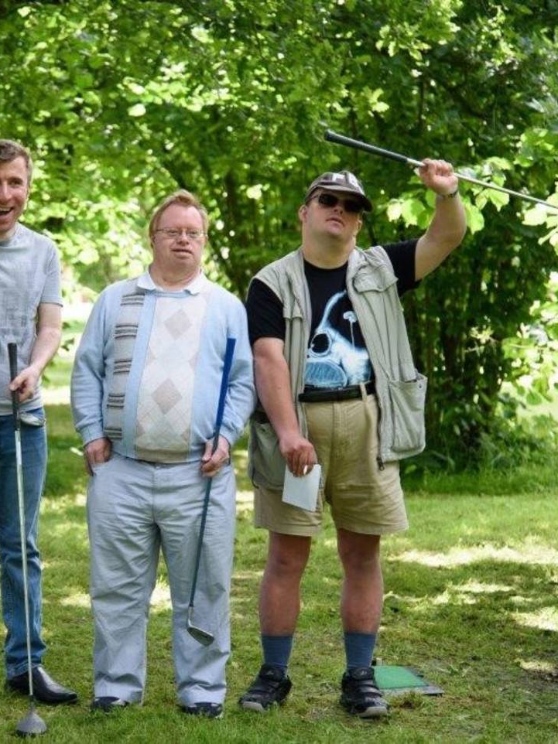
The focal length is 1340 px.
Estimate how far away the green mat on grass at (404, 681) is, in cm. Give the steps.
Opposite edges: (378, 687), (440, 688)
Physical span: about 21.3 cm
Span in the image = sqrt((440 - 378)^2 + (688 - 687)^2) = 62 px
Depth = focal length * physical span / span in the image = 1340 * 21.3 / 62 = 460.4 cm
